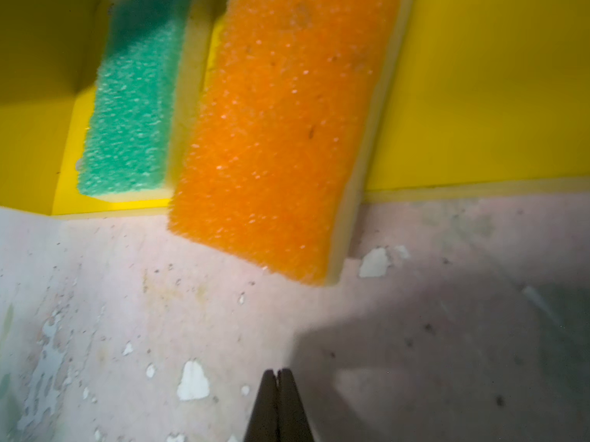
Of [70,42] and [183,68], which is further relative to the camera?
[70,42]

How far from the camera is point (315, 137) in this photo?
3.28 inches

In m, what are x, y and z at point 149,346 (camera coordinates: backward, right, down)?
(-0.137, -0.082, 0.066)

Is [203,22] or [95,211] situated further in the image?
[95,211]

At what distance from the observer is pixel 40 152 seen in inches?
7.42

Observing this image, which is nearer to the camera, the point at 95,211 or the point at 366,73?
the point at 366,73

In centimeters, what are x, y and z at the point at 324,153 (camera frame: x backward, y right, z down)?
(-8.1, 0.9, -1.9)

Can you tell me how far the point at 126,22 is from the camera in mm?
149

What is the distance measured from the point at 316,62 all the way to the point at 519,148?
0.063 m

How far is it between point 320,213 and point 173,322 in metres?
0.106

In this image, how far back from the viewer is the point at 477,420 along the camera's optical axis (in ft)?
0.255

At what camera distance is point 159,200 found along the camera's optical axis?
0.139 meters

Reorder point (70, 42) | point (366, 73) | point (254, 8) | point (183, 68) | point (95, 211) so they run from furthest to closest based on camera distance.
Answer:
point (70, 42)
point (95, 211)
point (183, 68)
point (254, 8)
point (366, 73)

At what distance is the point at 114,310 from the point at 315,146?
162 mm

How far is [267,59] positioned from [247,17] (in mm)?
23

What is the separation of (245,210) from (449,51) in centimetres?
8.2

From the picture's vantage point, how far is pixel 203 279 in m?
0.130

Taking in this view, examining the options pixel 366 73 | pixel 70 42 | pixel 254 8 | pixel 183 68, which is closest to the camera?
pixel 366 73

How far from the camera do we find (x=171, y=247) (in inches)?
5.70

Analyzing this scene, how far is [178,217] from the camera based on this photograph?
98 millimetres

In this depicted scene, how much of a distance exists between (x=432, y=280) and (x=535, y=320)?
0.026 metres

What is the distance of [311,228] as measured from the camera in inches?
3.10

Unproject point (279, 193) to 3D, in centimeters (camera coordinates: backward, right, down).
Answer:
(-8.4, -0.5, -0.8)
